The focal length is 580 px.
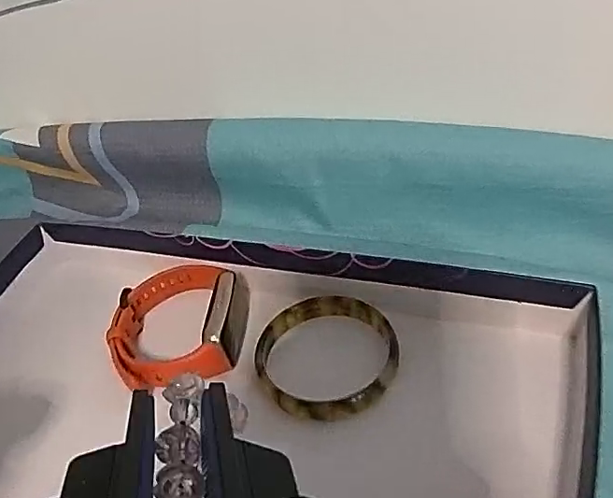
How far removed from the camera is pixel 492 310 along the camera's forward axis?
240mm

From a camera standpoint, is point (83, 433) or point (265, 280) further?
point (265, 280)

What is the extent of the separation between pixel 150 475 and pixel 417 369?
0.547 feet

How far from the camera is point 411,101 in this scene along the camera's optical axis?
29.9 cm

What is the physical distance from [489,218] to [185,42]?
0.198 metres

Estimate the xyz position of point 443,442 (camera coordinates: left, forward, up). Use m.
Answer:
(-0.055, 0.209, -0.073)

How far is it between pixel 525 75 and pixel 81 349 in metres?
0.265

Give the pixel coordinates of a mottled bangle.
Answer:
[324, 362]

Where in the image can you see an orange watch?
(179, 334)

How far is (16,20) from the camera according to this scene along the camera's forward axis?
0.334 m

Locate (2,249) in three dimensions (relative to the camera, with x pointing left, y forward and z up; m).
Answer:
(0.203, 0.345, 0.000)

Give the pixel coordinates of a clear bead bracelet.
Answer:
(178, 460)

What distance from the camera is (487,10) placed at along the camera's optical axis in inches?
10.02

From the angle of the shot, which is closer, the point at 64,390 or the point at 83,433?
the point at 83,433

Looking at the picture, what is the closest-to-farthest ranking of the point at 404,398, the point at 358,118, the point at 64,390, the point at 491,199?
the point at 404,398, the point at 64,390, the point at 491,199, the point at 358,118

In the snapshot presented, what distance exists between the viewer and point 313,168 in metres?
0.320

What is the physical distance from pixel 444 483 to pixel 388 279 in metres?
0.092

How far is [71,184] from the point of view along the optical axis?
39.6 cm

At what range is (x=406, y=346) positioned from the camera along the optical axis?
9.63 inches

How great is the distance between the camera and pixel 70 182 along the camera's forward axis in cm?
39.5
